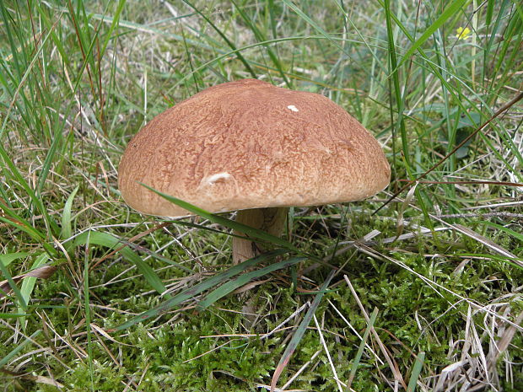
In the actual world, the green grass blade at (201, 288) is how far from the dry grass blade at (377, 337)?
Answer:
~82 millimeters
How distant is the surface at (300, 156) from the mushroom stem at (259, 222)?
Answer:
~66 millimeters
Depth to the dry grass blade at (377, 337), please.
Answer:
~206 millimeters
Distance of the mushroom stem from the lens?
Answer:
~236 millimeters
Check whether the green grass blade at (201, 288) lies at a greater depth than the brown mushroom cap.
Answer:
yes
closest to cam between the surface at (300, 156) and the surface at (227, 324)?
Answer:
the surface at (300, 156)
